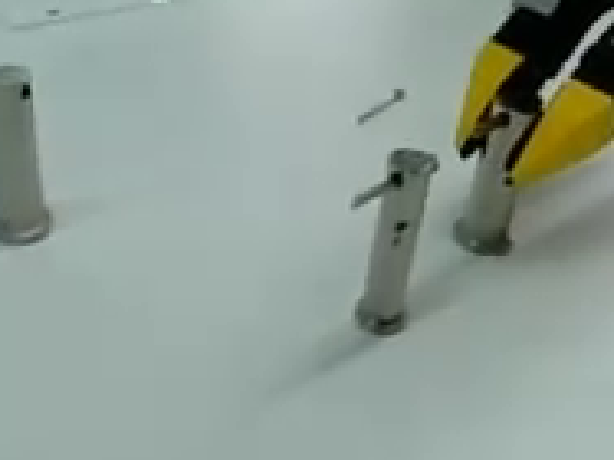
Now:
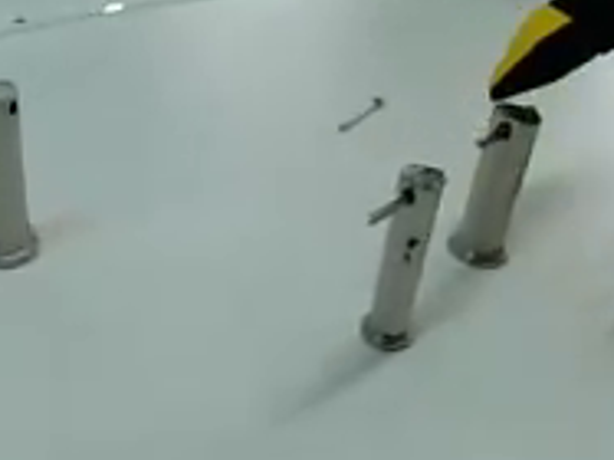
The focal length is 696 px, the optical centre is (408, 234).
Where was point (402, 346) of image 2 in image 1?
[395, 330]
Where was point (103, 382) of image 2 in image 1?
[101, 353]
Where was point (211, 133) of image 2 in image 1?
[231, 121]
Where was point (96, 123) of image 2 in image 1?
[120, 110]
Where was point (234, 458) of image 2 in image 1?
[218, 429]
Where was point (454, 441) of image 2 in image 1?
[438, 424]
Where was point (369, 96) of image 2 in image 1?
[390, 88]
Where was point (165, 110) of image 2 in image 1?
[188, 99]
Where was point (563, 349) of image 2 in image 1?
[560, 339]
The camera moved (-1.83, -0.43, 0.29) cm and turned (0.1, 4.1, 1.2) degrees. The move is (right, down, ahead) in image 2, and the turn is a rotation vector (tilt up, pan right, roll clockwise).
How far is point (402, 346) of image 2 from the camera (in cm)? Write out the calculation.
Match in image 1: (395, 330)
Lens distortion: small
Corrected for the turn = (395, 330) rotated by (-0.1, -4.1, -1.2) degrees = (347, 332)
Shift in x = 347 - 402 = -55 px
Pixels from centre = 347 - 408 = -61 px
Depth = (focal length * move right - pixels from centre * move ahead) / shift = (696 * (-1.83) - (-61) * 0.29) / (-55) = (-1273.68 - (-17.69)) / (-55) = -1255.99 / (-55) = 22.8 cm
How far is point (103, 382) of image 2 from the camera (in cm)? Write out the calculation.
Match in image 1: (101, 353)
Lens distortion: too large to triangulate
Depth ~ 19.1 cm
